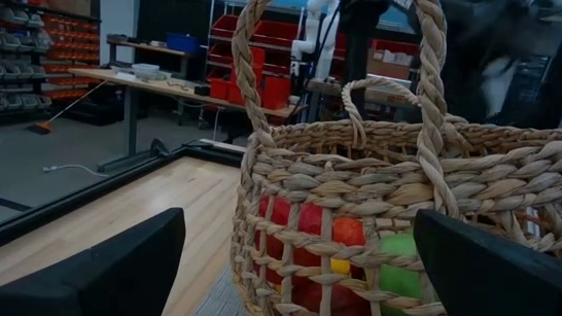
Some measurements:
farther from lens, pixel (161,239) or pixel (79,147) ... Pixel (79,147)
est. distance pixel (354,148) to pixel (162,127) ... 3683 mm
pixel (457,230) distance from lens ... 88 mm
pixel (354,148) z-depth ... 419 mm
pixel (162,127) depth estimate ... 3789 mm
true distance pixel (79,147) to pixel (67,218) ... 3028 mm
depth at pixel (317,110) ... 2319 mm
Euclidean distance pixel (317,110) to pixel (161,239) ... 2278 mm
